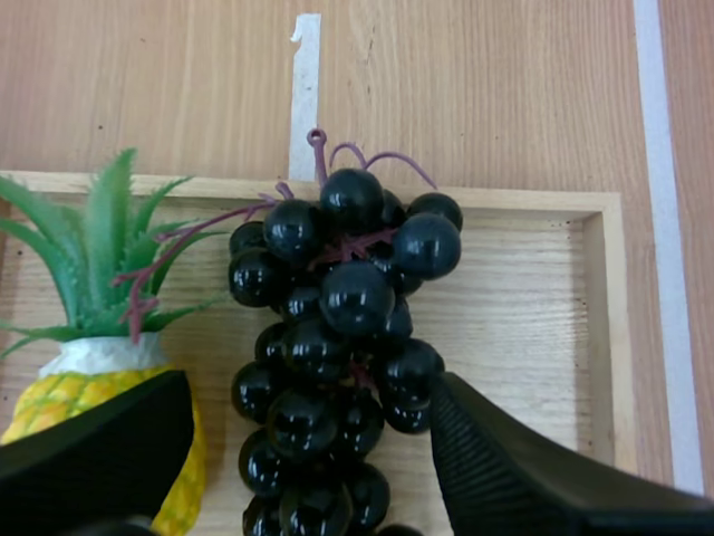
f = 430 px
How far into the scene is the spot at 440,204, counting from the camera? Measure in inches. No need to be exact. 6in
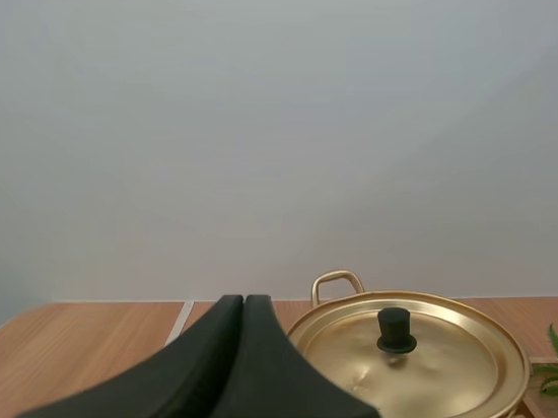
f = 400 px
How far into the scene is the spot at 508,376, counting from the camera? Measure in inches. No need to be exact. 10in
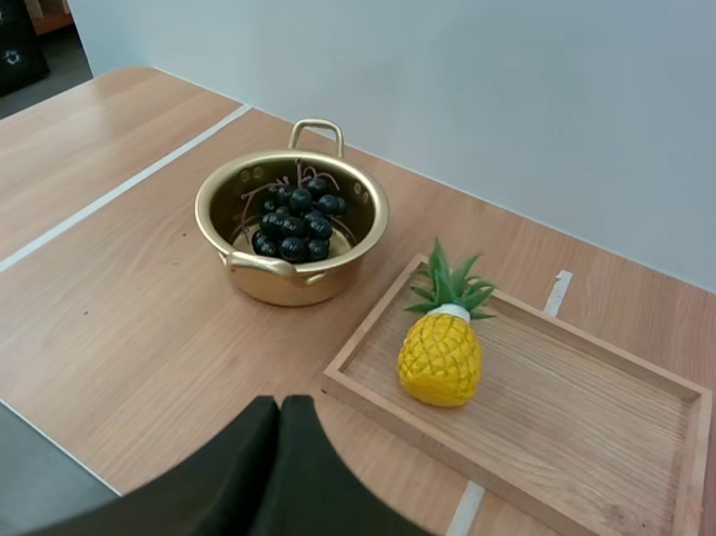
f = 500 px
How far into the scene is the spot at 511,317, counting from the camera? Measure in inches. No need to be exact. 18in
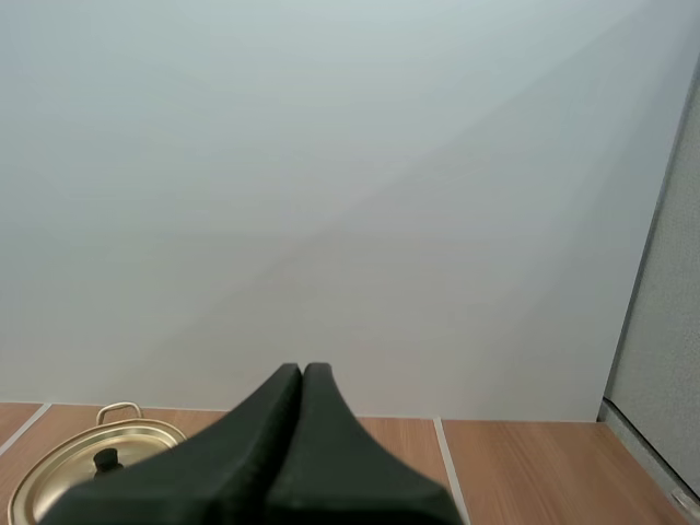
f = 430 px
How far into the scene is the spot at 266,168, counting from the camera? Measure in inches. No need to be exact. 21in
